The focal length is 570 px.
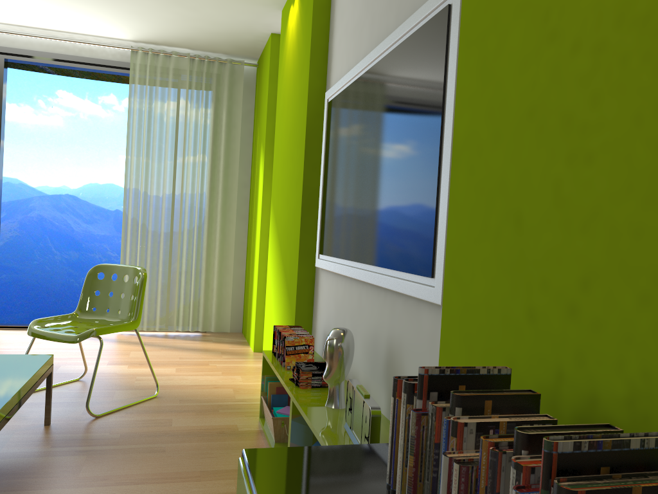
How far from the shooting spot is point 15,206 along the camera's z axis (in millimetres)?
10511

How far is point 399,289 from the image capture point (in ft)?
6.24

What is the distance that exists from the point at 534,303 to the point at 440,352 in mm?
412

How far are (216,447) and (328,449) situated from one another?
1.65 m

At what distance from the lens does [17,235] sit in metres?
10.5

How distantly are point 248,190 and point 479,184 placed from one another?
175 inches

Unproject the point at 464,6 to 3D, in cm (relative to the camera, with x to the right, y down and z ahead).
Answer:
(33, -59, 140)

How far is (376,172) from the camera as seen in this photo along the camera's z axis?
7.18 ft

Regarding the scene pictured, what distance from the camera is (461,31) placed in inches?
55.4

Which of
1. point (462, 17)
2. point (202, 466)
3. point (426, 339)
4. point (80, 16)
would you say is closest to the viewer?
point (462, 17)

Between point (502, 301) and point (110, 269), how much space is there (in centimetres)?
289

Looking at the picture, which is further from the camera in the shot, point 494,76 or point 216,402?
point 216,402

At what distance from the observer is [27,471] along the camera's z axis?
2284 mm

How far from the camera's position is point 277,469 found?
106 cm

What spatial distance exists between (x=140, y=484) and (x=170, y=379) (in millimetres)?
1567

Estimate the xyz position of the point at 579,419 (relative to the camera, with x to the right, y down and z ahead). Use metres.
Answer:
(0.41, 0.28, 0.93)

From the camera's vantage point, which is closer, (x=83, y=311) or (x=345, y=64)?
(x=345, y=64)

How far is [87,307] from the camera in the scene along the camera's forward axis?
11.4 ft

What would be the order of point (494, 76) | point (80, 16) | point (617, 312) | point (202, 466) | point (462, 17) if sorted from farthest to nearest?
point (80, 16)
point (202, 466)
point (462, 17)
point (494, 76)
point (617, 312)

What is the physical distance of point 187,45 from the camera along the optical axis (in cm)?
515

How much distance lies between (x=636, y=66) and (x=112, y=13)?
14.7 feet

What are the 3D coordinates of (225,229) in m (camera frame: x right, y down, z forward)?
(-0.98, -0.17, 5.40)

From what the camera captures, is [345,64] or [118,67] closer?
[345,64]
